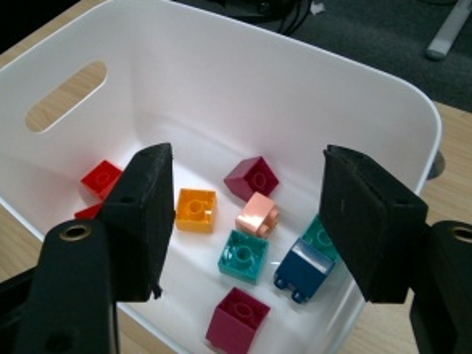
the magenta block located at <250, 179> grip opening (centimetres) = 4.1
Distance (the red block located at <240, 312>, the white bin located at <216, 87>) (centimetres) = 18.3
